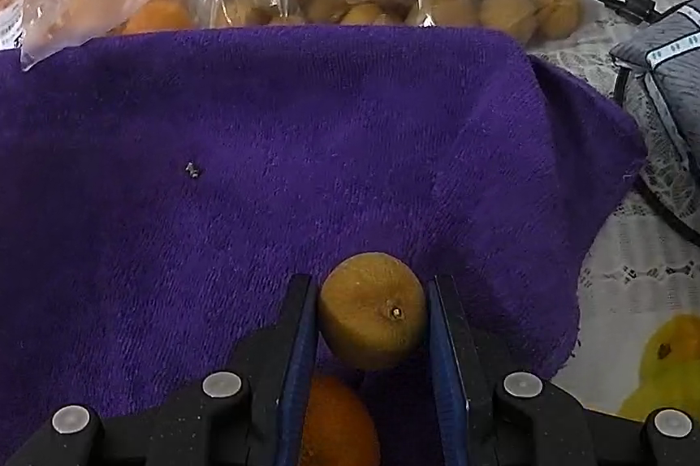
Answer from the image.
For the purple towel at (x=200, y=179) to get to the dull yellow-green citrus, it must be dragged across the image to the right.
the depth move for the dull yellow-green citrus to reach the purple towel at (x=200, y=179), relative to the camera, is farther
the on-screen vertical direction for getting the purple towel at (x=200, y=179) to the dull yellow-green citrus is down
